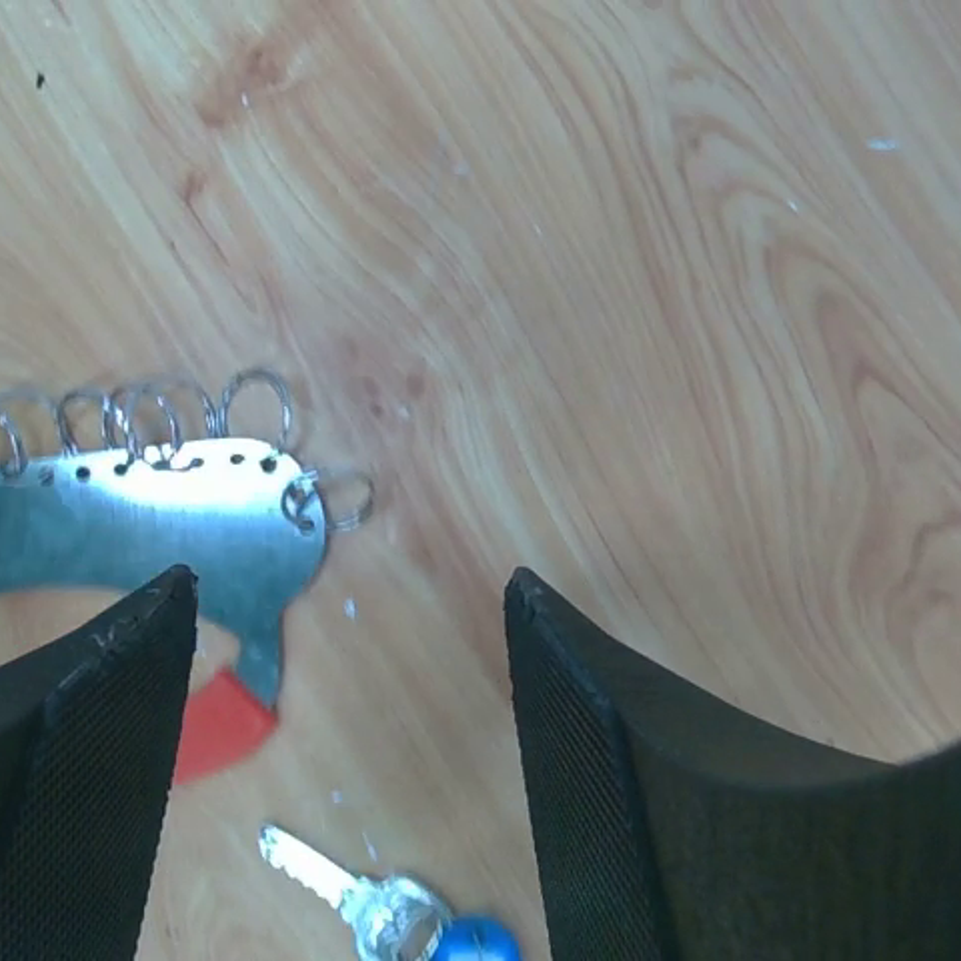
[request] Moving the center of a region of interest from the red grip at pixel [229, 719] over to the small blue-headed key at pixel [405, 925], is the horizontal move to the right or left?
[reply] right
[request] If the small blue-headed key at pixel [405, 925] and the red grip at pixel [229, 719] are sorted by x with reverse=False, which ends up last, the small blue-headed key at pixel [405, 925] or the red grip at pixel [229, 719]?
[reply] the small blue-headed key
